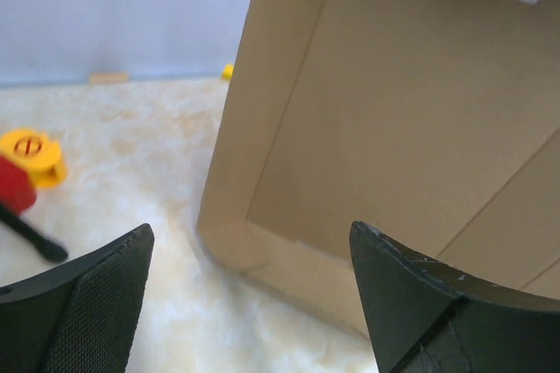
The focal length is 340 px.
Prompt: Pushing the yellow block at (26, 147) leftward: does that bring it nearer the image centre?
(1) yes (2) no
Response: 2

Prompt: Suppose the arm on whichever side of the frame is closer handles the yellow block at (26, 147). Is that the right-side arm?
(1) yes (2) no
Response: 2

